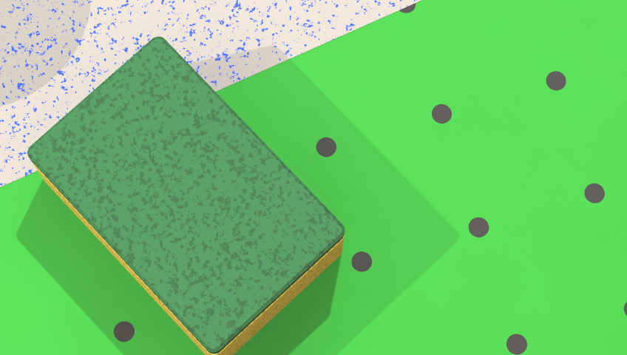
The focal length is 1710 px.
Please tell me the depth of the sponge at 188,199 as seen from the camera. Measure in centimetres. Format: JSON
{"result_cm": 54.9}
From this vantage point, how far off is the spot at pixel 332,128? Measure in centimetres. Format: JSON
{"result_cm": 59.4}
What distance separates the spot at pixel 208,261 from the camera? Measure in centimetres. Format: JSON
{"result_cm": 54.5}
